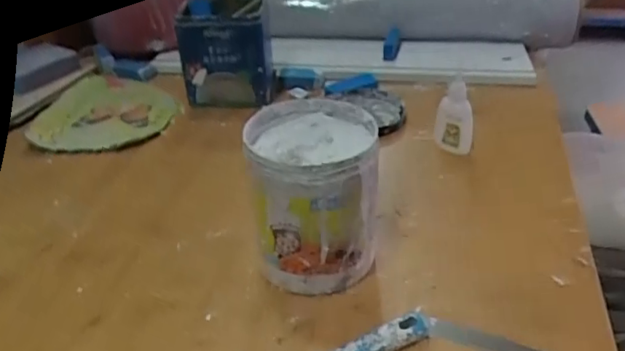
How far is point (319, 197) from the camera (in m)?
0.397
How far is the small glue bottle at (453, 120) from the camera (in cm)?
58.9
